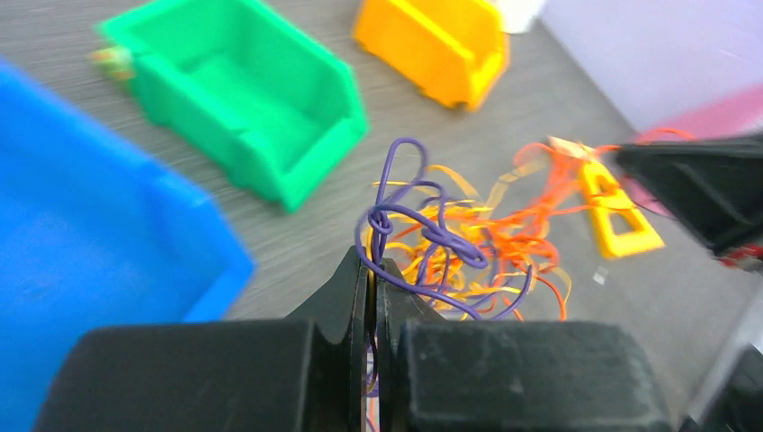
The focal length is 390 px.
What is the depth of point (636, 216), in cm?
49.0
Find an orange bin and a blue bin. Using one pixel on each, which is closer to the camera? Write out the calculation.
Orange bin: at (438, 38), depth ≈ 40.8 cm
Blue bin: at (122, 254), depth ≈ 27.8 cm
Compare the depths: 27.8 < 40.8
Answer: blue bin
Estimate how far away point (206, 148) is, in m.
0.327
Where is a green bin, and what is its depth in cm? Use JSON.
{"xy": [237, 81], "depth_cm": 38.0}
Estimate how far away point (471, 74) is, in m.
0.422
